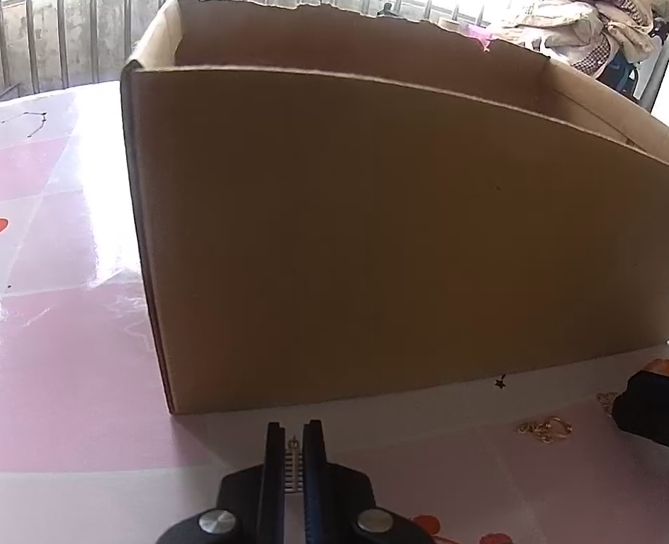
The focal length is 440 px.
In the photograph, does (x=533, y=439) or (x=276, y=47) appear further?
(x=276, y=47)

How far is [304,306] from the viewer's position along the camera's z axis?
11.3 cm

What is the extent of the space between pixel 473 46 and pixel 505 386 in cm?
25.0

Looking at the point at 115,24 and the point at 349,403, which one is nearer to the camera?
the point at 349,403

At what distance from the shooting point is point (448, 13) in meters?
1.827

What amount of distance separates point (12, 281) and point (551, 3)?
1733 millimetres

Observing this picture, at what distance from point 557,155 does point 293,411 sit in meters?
0.115

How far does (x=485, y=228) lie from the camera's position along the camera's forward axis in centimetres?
11.1

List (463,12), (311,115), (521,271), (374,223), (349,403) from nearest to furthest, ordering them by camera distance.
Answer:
(311,115), (374,223), (521,271), (349,403), (463,12)

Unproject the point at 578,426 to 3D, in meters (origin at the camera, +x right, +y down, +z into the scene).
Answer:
(0.108, 0.062, 0.160)

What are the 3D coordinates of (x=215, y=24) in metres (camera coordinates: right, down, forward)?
(-0.068, -0.157, 0.235)

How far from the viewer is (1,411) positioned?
0.117 m

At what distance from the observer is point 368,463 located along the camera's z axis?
0.133m

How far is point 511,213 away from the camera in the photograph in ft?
0.358

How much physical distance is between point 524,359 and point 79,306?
0.627 ft

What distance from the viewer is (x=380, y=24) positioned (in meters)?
0.264

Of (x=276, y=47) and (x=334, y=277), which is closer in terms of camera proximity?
(x=334, y=277)

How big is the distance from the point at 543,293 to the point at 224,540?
0.125 m

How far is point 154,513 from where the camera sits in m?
0.105

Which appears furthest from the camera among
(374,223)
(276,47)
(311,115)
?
(276,47)

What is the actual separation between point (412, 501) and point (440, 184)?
0.317 feet

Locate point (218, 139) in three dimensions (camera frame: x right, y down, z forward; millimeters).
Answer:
(-21, -25, 78)

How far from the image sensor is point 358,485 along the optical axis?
8.8 centimetres
